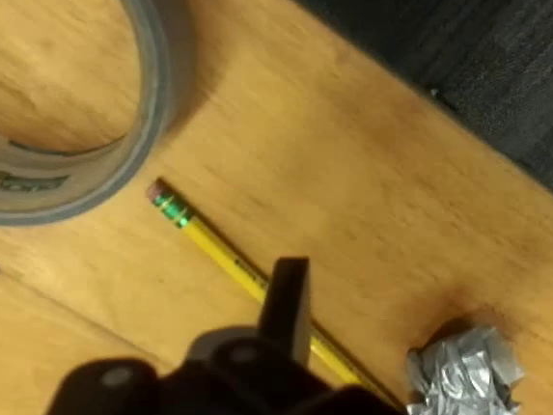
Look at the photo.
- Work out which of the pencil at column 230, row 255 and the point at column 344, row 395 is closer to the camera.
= point at column 344, row 395
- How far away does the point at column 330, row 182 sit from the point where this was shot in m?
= 0.259
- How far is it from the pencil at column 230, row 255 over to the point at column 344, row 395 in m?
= 0.170
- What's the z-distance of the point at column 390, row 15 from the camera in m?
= 1.080
